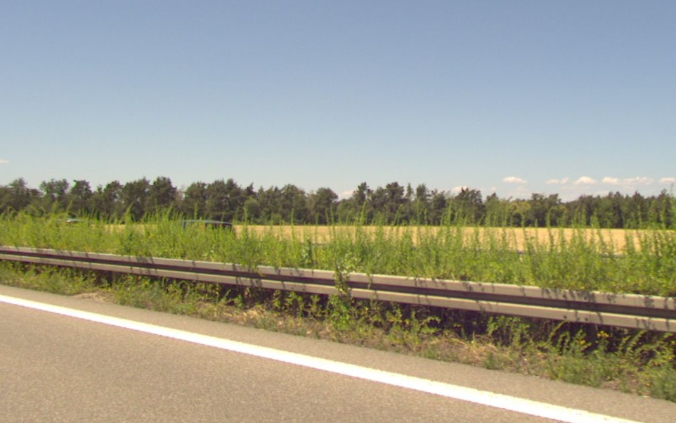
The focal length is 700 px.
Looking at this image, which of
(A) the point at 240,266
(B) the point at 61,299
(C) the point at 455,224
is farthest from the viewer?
(B) the point at 61,299

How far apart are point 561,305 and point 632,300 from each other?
72 centimetres

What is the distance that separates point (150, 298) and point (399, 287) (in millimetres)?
5263

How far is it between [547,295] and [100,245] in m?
9.78

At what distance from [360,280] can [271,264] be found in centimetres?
164

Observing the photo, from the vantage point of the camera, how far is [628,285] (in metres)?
6.22

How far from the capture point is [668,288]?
5.83m

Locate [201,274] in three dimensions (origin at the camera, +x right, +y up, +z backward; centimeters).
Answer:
(-204, -93, -1089)

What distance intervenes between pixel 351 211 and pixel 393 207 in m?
0.64

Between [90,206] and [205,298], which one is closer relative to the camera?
[205,298]

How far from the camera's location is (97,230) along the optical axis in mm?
15354

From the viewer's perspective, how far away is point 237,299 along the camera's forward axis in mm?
11887

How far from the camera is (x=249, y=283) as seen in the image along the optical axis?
33.0 feet

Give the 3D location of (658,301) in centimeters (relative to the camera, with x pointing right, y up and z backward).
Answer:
(275, -75, -582)

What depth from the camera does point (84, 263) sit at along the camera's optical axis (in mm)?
13778

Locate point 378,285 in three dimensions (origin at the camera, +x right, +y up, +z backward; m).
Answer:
(0.49, -0.84, -8.26)

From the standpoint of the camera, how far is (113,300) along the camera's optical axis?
12.0 metres

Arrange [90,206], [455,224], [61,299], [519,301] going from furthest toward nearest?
1. [90,206]
2. [61,299]
3. [455,224]
4. [519,301]

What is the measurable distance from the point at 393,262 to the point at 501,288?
1.69m

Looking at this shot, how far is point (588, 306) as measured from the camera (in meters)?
6.41

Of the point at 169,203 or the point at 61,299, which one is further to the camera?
the point at 169,203

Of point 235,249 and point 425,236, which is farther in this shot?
point 235,249

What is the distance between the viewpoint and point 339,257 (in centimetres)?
924
